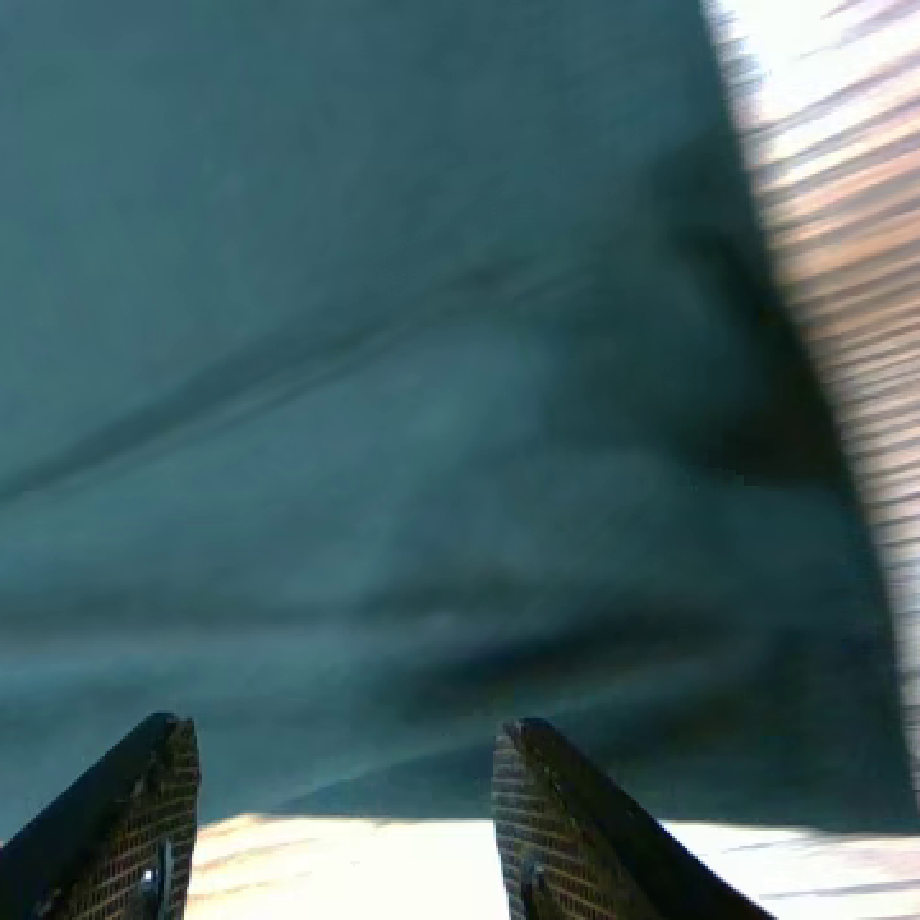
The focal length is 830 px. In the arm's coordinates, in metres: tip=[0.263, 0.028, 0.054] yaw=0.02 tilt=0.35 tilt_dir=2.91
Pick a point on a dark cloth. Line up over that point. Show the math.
Dark cloth: at (164, 356)
Going straight down, the gripper lands at: (461, 533)
Error right in the picture ≈ -0.060 m
Error up in the picture ≈ 0.028 m
Picture right, in the arm's axes = (cos(yaw), sin(yaw)) = (cos(0.02), sin(0.02)) = (1.000, 0.020)
Picture up, in the arm's axes = (-sin(yaw), cos(yaw)) = (-0.020, 1.000)
Move = error right × picture right + error up × picture up = -0.060 × (1.000, 0.020) + 0.028 × (-0.020, 1.000) = (-0.061, 0.027) m
Target = tip + move = (0.263, 0.028) + (-0.061, 0.027) = (0.202, 0.055) m
Distance to move = √((-0.061)² + 0.027²) = 0.067 m
Lined up before moving (within 0.02 m)? 0.067 ≥ 0.02, so no
